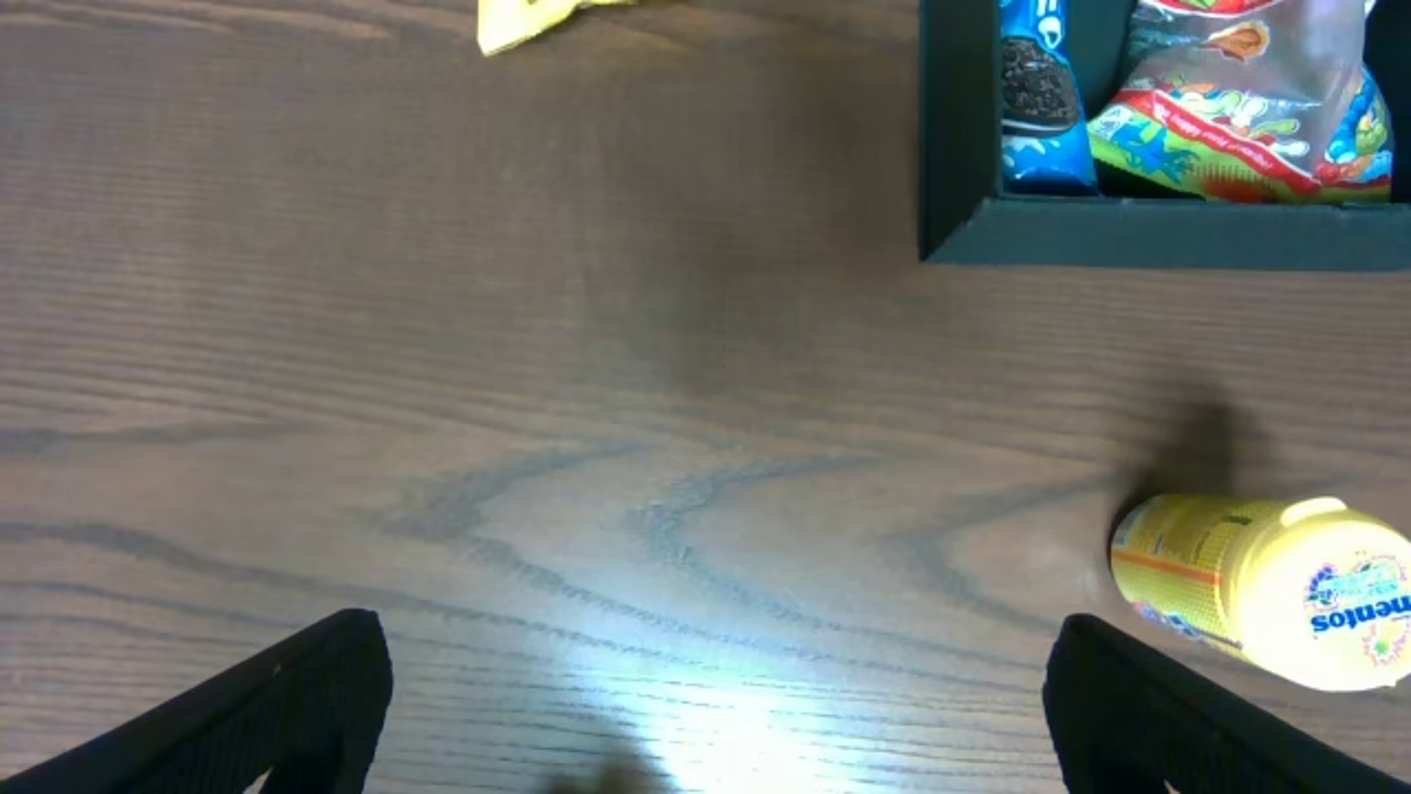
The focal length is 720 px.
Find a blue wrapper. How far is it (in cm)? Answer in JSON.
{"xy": [1046, 155], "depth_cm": 25.9}
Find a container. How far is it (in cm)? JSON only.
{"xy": [1271, 581], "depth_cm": 21.3}
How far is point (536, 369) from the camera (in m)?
0.313
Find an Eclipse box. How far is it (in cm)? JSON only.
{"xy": [986, 228], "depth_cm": 26.6}
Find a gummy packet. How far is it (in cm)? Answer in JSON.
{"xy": [1246, 120], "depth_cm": 27.0}
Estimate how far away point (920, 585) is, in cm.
30.3
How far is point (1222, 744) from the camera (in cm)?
6.3
